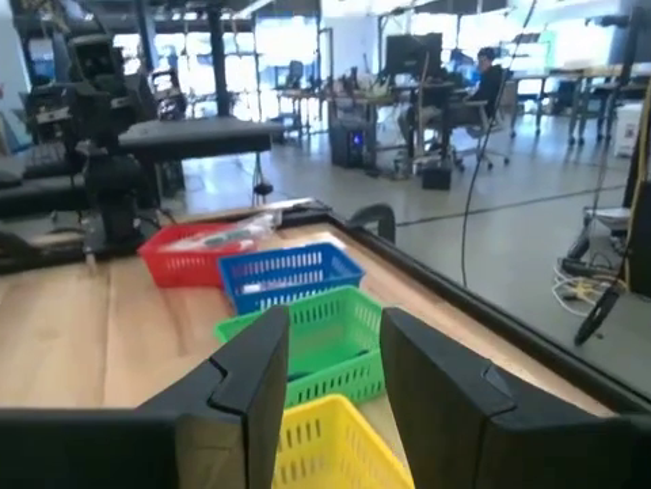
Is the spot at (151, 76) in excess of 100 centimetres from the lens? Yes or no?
no
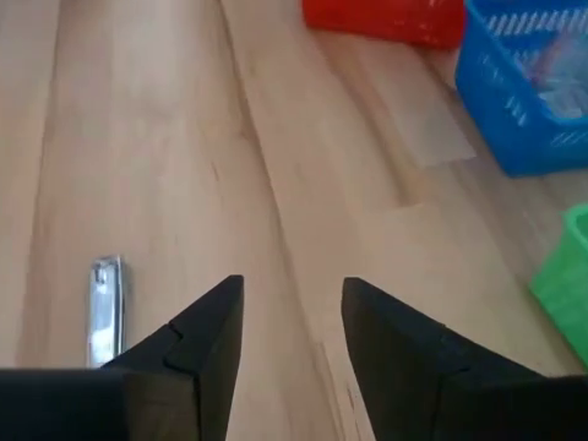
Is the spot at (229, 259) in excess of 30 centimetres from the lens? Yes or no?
no
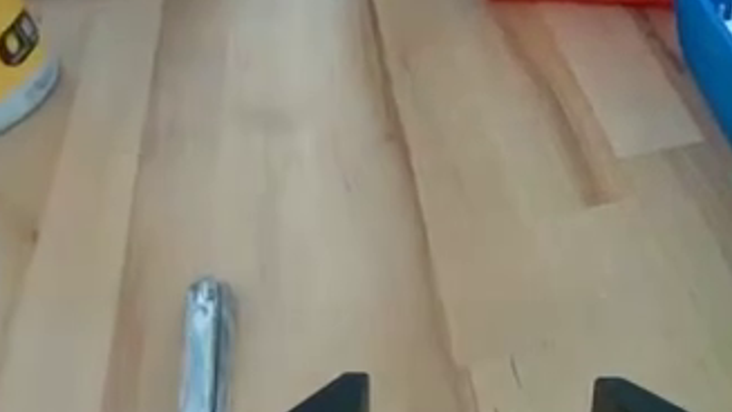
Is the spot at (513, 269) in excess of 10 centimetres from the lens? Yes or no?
yes
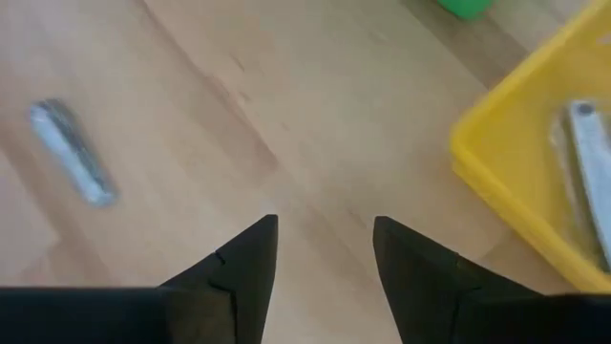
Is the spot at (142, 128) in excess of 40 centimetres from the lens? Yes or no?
no
